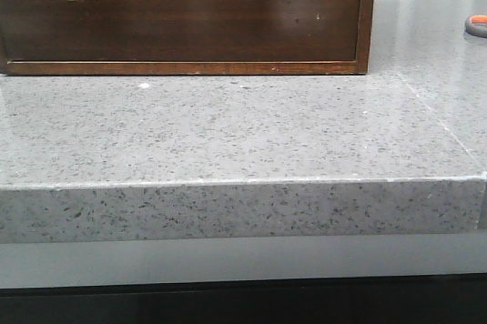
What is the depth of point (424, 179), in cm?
26.1
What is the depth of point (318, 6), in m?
0.40
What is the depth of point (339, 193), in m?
0.26
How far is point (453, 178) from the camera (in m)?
0.26
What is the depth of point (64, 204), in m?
0.26
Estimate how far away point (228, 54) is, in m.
0.41
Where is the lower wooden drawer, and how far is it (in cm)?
(51, 4), 39.7 cm
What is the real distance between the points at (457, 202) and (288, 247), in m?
0.11
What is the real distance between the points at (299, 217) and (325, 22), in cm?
20.0
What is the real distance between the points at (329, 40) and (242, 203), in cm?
20.1
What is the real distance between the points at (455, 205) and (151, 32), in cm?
28.8
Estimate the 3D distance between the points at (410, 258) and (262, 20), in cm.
23.1
